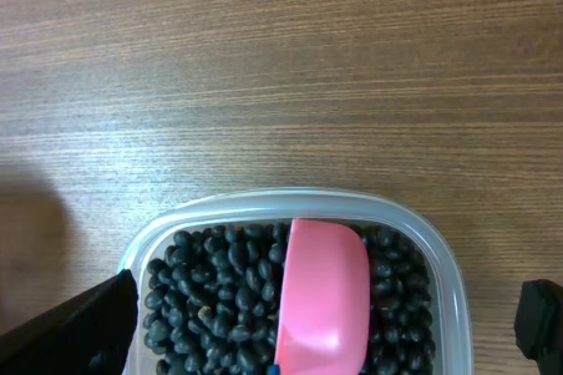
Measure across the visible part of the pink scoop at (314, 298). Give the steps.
Physical span ~ 3.4 cm
Opposite edges: (282, 295), (369, 304)
Span in pixels = sqrt((369 - 282)**2 + (304 - 295)**2) = 87 px
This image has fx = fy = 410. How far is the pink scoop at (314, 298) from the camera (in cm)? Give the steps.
Depth = focal length * physical span / span in pixels = 410 * 3.4 / 87 = 16.0 cm
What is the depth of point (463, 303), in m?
0.159
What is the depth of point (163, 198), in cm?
27.4
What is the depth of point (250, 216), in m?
0.184
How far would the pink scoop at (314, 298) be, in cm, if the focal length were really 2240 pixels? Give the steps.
Depth = focal length * physical span / span in pixels = 2240 * 3.4 / 87 = 87.5 cm
